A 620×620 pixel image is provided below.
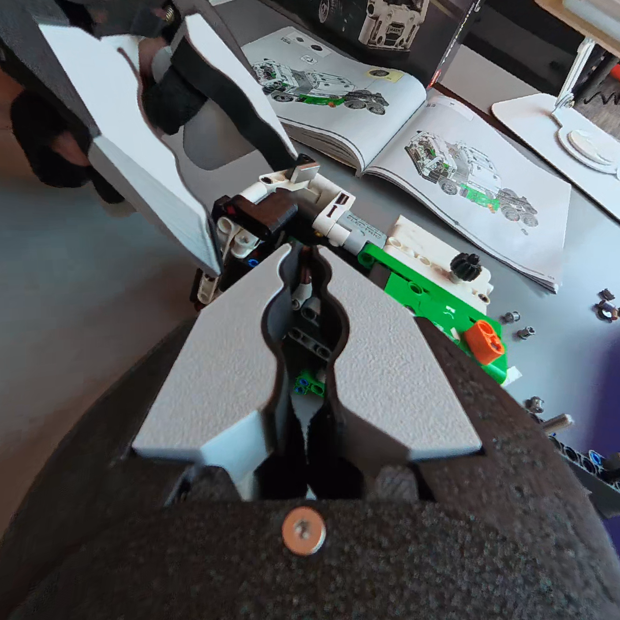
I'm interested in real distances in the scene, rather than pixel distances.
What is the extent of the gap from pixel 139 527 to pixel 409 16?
47.4 centimetres

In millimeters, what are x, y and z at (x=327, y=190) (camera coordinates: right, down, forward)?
(8, -58, 168)

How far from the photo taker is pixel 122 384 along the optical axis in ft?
0.254

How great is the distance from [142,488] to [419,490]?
0.150ft

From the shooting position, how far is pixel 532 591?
47mm

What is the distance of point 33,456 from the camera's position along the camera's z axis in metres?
0.159

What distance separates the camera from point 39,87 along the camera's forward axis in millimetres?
112

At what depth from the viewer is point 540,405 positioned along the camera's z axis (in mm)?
227

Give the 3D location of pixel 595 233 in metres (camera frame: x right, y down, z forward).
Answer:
(0.283, -0.078, 0.348)

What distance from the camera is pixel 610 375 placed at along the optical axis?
262mm

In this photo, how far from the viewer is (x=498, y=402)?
74 millimetres

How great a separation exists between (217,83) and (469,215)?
23.4 cm

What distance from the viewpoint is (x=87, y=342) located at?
18.6 cm

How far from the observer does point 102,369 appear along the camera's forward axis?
18.2 cm

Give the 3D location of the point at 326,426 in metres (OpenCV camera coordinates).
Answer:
(0.008, 0.058, 0.185)
